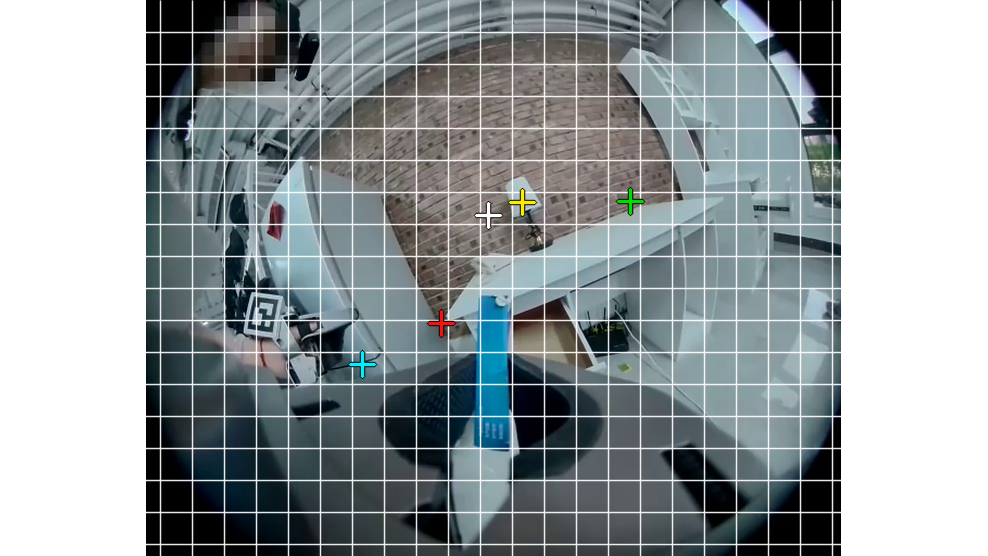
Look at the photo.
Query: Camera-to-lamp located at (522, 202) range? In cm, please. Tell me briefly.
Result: Depth: 75.0 cm.
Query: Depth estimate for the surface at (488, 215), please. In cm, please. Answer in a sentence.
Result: The depth is 92.8 cm.
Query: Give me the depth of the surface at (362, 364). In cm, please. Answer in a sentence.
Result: I'd say 47.0 cm.
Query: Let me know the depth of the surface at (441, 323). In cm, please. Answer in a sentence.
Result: Its depth is about 109.8 cm.
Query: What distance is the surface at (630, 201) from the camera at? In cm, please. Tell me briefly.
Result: Estimated at 85.6 cm.
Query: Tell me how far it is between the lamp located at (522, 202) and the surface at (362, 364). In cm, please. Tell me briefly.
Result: ~97.1 cm
